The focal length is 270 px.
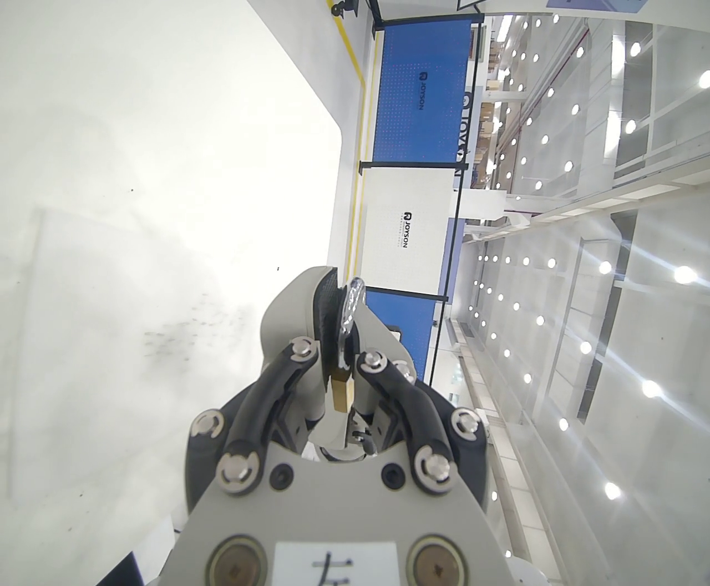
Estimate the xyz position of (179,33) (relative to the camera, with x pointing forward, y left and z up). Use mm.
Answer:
(207, 142, 222)

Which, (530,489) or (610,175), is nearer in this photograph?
(610,175)

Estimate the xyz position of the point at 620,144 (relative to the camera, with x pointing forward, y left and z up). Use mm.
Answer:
(3387, -3893, 2098)

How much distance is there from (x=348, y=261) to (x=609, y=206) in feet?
13.091

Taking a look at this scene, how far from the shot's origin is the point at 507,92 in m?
5.074

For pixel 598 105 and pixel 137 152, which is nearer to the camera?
pixel 137 152

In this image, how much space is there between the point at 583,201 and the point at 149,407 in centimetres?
541.5

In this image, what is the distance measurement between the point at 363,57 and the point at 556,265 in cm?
479.2

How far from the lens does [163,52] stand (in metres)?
0.199

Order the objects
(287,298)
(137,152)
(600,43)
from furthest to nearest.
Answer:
(600,43) > (137,152) > (287,298)

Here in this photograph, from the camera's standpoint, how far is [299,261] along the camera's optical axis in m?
0.512

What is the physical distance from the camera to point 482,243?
657.9 centimetres

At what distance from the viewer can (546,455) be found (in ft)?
14.429

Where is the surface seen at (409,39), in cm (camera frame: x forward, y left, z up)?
(263.6, -66.9, 266.9)

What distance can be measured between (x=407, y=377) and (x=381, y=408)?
0.013 metres

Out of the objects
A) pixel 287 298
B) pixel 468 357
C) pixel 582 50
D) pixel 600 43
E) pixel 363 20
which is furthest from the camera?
pixel 468 357

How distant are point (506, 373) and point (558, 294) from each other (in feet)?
7.073

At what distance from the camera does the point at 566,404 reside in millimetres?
4256

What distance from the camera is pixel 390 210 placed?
118.37 inches

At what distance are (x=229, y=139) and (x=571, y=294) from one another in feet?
19.055

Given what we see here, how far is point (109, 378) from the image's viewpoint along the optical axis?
208 mm

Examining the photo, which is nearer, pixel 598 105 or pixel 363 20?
pixel 363 20

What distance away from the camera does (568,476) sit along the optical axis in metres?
3.956
